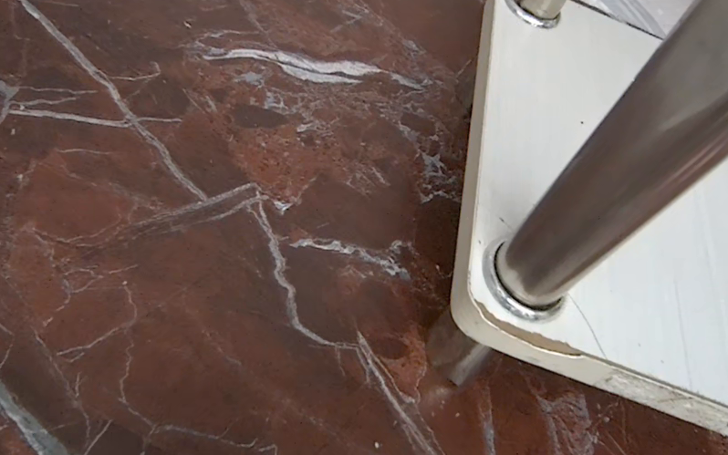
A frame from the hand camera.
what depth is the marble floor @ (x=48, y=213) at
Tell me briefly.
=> Estimated at 9.6 inches.
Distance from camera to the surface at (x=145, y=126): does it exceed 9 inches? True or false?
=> true
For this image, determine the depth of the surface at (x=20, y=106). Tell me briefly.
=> 10.4 inches or so.
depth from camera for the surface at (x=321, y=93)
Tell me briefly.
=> Estimated at 12.8 inches.
